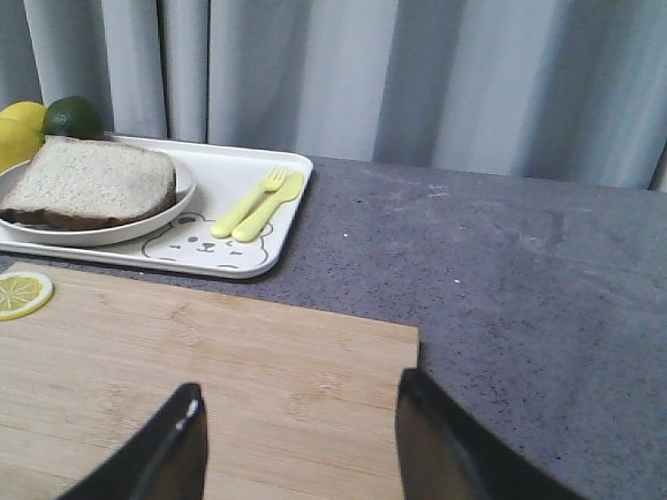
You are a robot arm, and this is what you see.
Panning which way, right or left, would carry the wooden cutting board @ (38, 394) out of view before it ever reaches the centre?
A. right
B. left
A.

In a selfie-style mirrored version of this photo, is the plate @ (30, 233) on the right side?
A. yes
B. no
A.

